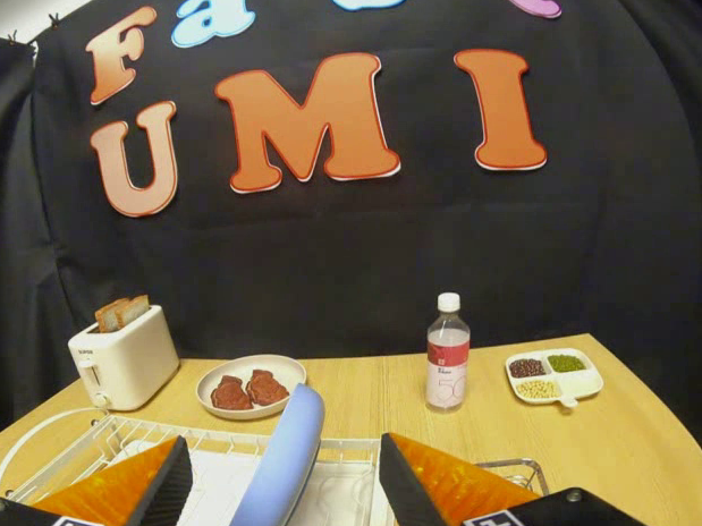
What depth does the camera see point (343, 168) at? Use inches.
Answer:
28.0
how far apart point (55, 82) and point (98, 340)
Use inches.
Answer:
37.8
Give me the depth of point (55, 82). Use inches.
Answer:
28.4
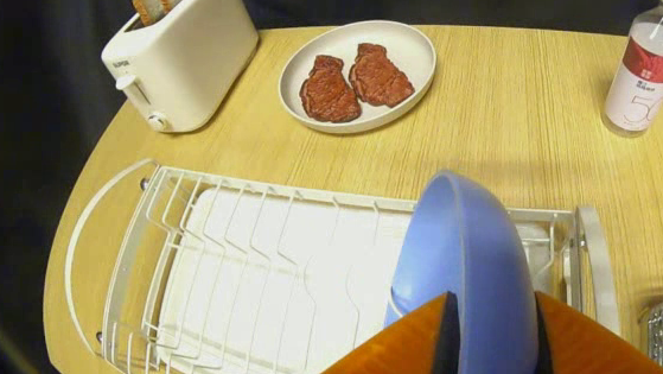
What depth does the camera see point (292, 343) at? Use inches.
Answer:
12.0
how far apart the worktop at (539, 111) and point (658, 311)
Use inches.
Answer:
10.4
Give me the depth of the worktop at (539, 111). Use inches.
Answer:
14.1
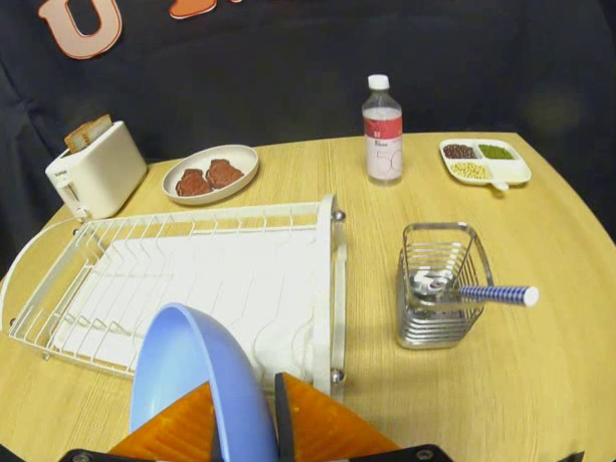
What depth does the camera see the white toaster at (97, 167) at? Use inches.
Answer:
19.5
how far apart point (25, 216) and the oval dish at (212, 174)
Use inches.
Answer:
28.6
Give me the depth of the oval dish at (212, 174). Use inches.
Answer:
23.5
